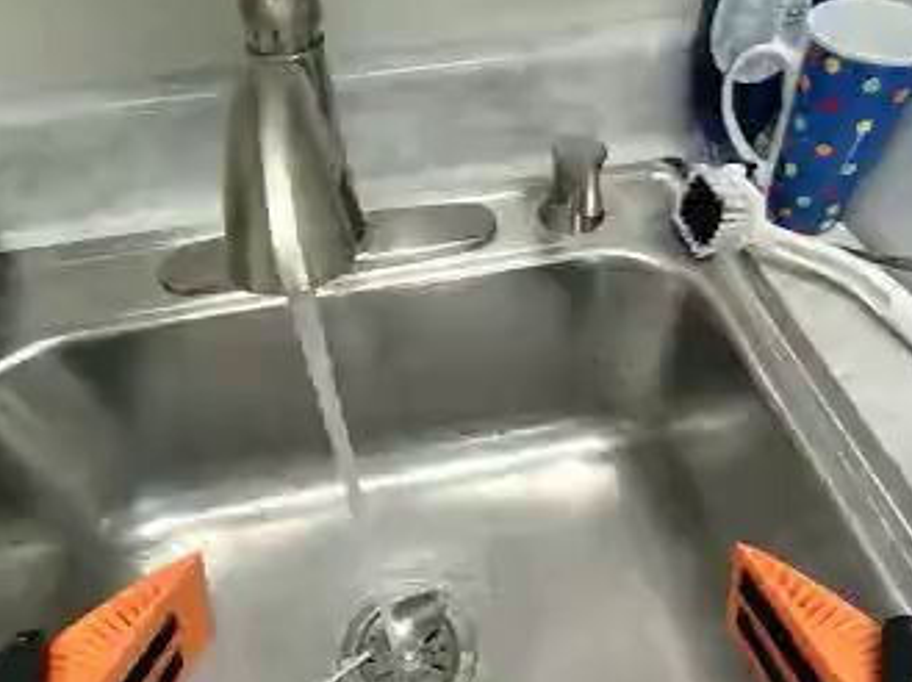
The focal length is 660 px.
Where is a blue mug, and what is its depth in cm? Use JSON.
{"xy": [866, 59], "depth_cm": 39.6}
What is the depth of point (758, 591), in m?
0.16
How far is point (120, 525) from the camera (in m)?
0.57
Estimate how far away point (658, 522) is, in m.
0.57
